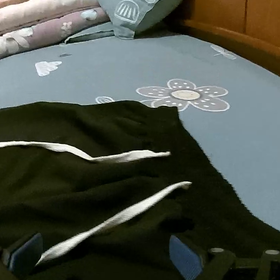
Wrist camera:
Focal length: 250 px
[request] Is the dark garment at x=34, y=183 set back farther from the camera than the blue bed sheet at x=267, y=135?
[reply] No
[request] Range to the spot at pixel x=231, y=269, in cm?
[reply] 7.7 cm
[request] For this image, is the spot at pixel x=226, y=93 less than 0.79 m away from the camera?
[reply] Yes
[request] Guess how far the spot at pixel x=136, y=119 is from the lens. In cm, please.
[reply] 32.4 cm
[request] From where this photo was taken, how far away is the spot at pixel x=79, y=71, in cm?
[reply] 55.3 cm
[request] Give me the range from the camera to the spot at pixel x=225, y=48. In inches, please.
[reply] 28.2 in
